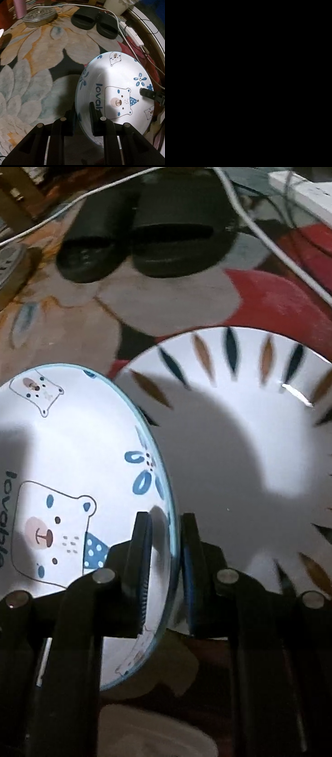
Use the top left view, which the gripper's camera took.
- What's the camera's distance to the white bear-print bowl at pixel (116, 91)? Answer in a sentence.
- The white bear-print bowl at pixel (116, 91) sits about 0.14m away.
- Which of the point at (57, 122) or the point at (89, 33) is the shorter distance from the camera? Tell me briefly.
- Should be the point at (57, 122).
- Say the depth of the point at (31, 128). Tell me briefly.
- 0.13m from the camera.
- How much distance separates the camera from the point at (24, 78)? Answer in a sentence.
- It's roughly 0.15m from the lens.
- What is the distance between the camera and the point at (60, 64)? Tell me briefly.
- About 0.19m from the camera.
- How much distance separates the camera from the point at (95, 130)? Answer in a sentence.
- The point at (95, 130) sits about 0.06m away.
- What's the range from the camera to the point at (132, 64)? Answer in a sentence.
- I'd estimate 0.15m.
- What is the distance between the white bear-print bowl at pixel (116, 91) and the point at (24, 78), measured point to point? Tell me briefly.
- Roughly 0.21m in a straight line.
